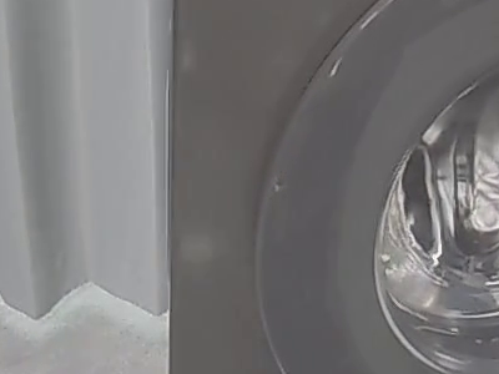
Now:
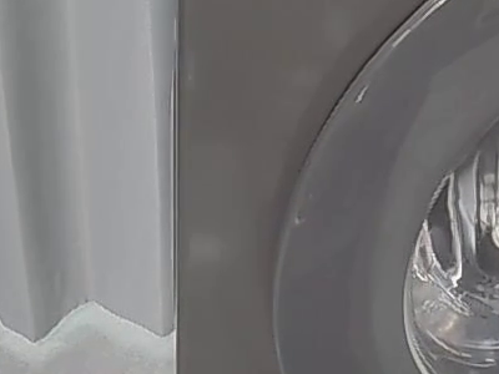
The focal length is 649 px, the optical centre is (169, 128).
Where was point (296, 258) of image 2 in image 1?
[276, 217]
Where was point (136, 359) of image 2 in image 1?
[132, 338]
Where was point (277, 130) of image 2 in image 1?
[260, 103]
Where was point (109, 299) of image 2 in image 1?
[107, 281]
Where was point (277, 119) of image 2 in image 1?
[260, 93]
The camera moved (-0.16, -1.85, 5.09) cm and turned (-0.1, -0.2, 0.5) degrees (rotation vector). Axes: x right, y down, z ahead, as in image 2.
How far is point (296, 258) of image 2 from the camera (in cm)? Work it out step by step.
Same point in image 1: (276, 217)
Lens distortion: small
Without the rotation = (276, 217) rotated by (0.1, 0.2, -0.5) degrees = (279, 215)
Parallax in y = 215 − 258 = -43 px
Pixels from centre = 215 − 128 = 87 px
Depth = (focal length × move down − pixels from centre × move ahead) / parallax = (649 × (-1.85) − 87 × 5.09) / (-43) = (-1200.65 − 442.83) / (-43) = -1643.48 / (-43) = 38.2 cm
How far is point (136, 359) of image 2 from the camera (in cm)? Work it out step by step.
Same point in image 1: (132, 338)
Lens distortion: too large to triangulate
Depth ≈ 100.5 cm
